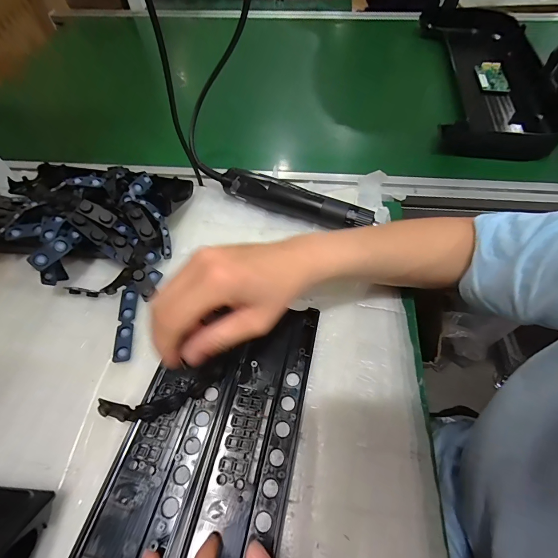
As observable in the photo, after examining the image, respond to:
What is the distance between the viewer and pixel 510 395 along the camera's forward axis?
0.245 meters

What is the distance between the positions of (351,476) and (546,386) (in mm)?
157

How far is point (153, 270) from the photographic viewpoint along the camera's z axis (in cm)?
36.4

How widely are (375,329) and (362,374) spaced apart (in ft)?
0.167

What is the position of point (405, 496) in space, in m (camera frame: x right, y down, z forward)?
(0.100, 0.172, 0.253)

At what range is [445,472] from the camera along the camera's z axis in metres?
0.356

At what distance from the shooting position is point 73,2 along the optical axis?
1.623 m

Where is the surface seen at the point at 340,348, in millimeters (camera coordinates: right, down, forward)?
(61, 69, 317)

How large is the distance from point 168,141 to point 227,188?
1.005 metres

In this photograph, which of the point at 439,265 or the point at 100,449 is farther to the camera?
the point at 439,265

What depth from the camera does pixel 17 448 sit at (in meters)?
0.274

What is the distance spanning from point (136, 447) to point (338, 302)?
0.231 metres

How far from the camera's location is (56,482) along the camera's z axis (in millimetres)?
260

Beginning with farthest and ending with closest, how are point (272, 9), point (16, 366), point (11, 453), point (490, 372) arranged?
1. point (490, 372)
2. point (272, 9)
3. point (16, 366)
4. point (11, 453)

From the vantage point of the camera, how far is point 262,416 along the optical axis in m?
0.279

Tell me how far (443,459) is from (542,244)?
0.264 m

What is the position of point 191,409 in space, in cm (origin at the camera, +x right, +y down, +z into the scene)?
(-7.9, 11.7, 28.7)

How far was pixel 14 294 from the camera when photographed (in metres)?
0.364

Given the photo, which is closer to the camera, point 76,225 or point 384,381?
point 384,381

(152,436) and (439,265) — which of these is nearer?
(152,436)

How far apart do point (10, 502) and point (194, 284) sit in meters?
0.202

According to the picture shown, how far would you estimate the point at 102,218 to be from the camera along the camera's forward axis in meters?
0.348

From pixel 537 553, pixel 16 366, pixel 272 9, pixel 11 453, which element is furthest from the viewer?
pixel 272 9
